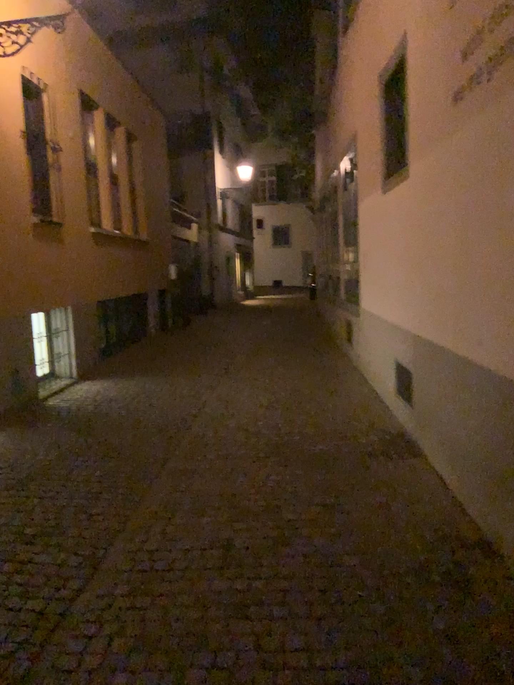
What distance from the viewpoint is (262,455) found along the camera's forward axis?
15.1ft

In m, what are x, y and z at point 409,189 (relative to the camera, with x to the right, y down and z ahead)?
(1.21, -1.14, 4.47)

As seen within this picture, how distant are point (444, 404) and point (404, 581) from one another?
60.6 inches

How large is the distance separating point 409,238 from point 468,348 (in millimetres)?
1585

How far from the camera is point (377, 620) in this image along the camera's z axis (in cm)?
238

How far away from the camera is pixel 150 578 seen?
2.85 meters

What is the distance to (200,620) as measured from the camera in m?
2.48

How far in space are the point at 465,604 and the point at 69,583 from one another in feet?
6.17

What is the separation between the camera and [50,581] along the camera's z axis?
2865 millimetres

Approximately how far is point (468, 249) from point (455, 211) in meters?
0.36

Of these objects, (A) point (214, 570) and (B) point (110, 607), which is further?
(A) point (214, 570)

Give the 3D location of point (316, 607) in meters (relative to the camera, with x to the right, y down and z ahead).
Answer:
(0.27, 1.21, 2.51)

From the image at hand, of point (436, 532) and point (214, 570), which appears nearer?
point (214, 570)

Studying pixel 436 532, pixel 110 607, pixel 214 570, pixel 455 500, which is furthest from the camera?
pixel 455 500

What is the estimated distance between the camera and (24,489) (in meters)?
4.00

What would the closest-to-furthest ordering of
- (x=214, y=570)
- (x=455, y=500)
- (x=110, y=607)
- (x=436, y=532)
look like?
(x=110, y=607) → (x=214, y=570) → (x=436, y=532) → (x=455, y=500)

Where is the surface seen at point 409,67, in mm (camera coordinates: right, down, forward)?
(1179, -2056, 4344)

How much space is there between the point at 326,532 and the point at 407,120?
124 inches

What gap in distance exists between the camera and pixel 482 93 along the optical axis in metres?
2.90

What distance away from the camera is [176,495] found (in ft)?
12.7

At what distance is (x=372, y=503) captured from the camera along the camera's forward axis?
352 centimetres

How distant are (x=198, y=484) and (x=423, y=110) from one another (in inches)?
122
